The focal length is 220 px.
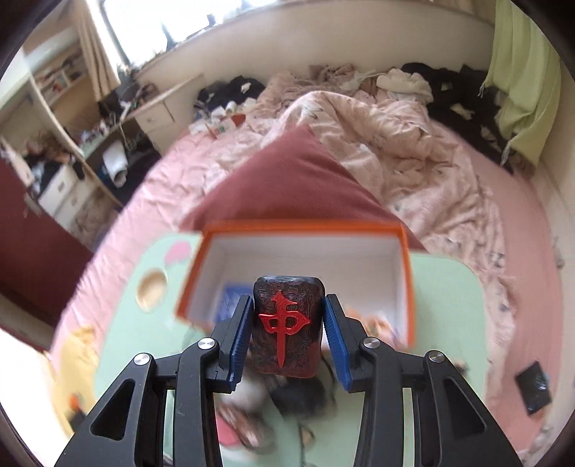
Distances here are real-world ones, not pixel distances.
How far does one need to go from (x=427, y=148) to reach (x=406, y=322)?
0.515 meters

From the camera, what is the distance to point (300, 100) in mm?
521

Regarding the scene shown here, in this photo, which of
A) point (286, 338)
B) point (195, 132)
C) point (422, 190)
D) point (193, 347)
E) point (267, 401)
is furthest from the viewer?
point (195, 132)

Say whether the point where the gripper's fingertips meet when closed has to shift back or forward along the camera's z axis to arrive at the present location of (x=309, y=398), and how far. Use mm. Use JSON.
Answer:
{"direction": "forward", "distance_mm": 45}

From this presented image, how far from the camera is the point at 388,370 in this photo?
0.059 metres

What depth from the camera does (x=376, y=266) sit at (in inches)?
10.23

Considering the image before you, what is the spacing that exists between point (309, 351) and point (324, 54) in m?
1.305

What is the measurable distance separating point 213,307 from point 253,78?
136.2 cm

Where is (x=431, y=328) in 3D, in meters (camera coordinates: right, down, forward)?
(0.168, 0.099, 0.206)

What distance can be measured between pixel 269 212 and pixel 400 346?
0.242 metres

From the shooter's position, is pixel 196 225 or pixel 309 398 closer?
pixel 309 398

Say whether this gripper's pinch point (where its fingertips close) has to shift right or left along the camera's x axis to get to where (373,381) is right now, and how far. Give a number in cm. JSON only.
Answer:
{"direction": "right", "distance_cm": 2.6}

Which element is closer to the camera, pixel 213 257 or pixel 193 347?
pixel 193 347

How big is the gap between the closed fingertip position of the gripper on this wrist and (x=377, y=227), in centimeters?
14.4

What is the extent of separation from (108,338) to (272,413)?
0.335 meters

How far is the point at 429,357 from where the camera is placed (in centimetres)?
6.2

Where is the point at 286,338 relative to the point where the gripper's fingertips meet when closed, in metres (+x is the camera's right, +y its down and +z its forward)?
(-0.002, 0.013, -0.020)

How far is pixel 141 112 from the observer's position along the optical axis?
3.480 ft

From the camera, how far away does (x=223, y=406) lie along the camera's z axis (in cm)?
17.0

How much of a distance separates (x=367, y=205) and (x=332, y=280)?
133 millimetres

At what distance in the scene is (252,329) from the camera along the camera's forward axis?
0.348 feet

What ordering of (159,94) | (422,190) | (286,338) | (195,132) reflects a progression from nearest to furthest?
(286,338) < (422,190) < (195,132) < (159,94)

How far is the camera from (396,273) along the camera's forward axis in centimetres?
23.3

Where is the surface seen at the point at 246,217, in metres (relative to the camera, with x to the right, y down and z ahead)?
(-0.063, -0.041, 0.332)

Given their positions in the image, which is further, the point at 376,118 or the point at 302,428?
the point at 376,118

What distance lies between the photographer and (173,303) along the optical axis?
30.3 cm

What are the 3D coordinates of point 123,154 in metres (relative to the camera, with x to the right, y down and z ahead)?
(-1.355, -0.742, 1.350)
